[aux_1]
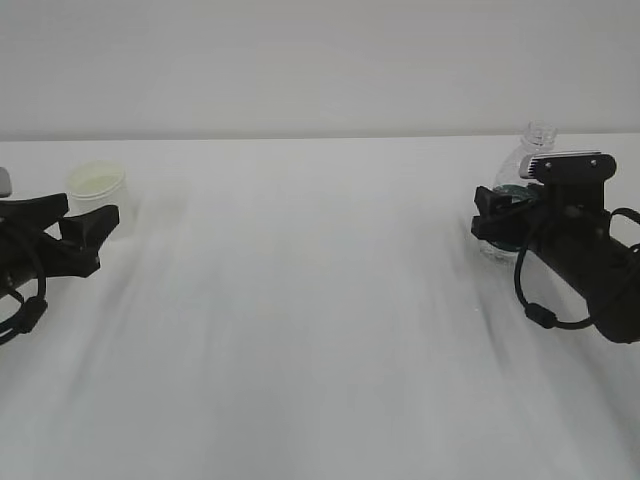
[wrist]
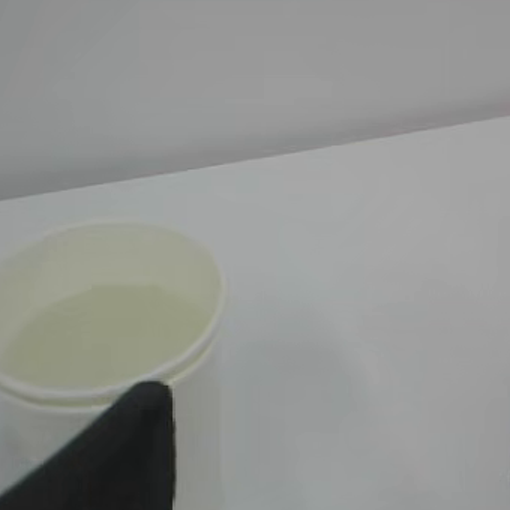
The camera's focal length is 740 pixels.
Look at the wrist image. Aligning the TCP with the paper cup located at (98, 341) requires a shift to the left.
